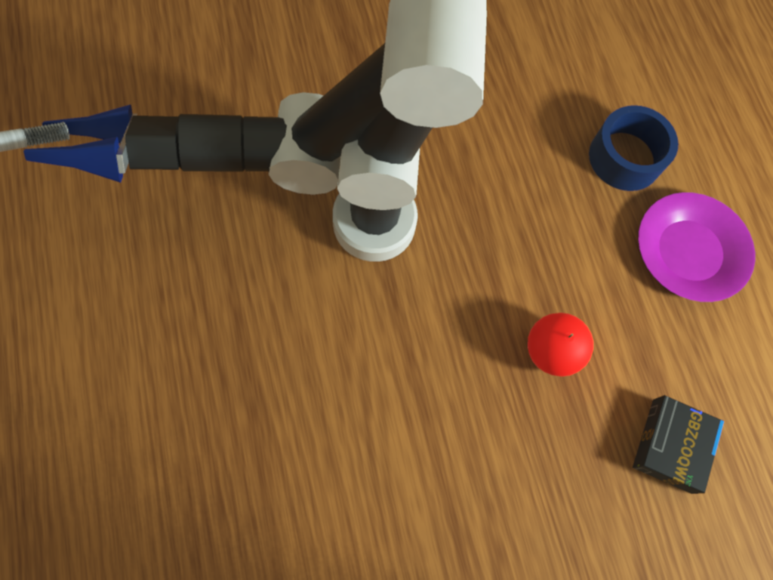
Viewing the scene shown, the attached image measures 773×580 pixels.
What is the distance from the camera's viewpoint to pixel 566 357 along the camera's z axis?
0.713 meters

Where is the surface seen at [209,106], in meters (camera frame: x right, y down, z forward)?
(-0.230, -0.238, 0.859)

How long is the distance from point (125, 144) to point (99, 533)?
1.327ft

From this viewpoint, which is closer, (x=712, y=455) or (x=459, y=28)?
(x=459, y=28)

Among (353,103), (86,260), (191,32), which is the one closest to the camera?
(353,103)

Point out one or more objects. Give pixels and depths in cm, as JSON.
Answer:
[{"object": "plate", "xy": [697, 247], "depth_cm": 82.7}]

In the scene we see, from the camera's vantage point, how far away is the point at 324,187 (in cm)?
74.4

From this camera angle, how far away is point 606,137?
2.690ft

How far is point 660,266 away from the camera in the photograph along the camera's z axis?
0.809 meters

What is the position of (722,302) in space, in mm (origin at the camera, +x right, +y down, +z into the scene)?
(413, 15, 809)

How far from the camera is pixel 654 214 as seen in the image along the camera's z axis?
82.6 cm

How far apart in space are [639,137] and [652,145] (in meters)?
0.022

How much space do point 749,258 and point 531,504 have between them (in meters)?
0.406

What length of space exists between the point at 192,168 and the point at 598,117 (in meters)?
0.534

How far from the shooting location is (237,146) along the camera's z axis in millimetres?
698

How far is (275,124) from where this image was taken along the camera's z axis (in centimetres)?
70.8

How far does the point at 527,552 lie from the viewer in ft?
2.312
